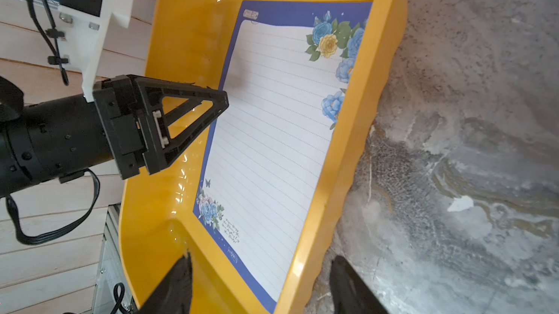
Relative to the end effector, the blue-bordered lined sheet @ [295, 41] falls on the right.
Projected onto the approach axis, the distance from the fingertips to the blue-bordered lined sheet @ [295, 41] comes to 16.9 cm.
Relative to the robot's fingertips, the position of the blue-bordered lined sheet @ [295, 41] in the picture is higher.
